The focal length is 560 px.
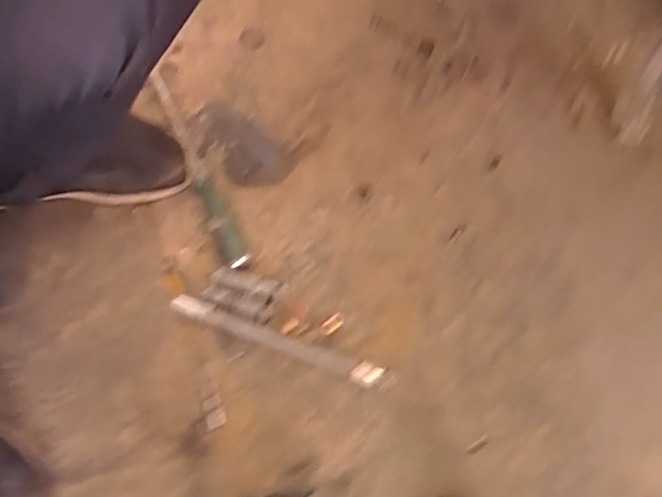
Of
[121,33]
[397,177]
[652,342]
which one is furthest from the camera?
[397,177]

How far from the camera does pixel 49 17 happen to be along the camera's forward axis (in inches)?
10.97

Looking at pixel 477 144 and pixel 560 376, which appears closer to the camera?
pixel 560 376

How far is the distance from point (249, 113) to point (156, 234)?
183 millimetres

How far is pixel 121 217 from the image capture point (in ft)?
2.021

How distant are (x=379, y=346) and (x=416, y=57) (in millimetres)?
348

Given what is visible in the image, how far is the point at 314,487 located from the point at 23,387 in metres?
0.312

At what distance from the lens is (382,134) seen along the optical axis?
65.1 cm

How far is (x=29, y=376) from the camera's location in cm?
57.3

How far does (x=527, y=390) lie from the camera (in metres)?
0.568

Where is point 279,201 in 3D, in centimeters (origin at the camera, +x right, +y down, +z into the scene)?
(-5.9, -5.4, 64.2)

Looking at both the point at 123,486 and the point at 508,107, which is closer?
the point at 123,486

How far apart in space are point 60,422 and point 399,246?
15.53 inches

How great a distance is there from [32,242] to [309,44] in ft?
1.302

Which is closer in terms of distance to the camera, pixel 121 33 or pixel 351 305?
pixel 121 33

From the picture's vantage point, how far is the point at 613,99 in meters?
0.639

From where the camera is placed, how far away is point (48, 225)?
0.620 metres

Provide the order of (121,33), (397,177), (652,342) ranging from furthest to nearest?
(397,177)
(652,342)
(121,33)

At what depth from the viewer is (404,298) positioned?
1.977 ft

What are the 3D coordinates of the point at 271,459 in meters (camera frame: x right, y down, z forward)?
(-0.060, 0.213, 0.564)

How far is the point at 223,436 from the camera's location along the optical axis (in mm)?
567

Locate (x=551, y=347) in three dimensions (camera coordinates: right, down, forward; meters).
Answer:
(0.225, 0.101, 0.571)

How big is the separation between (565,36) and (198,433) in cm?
60.5
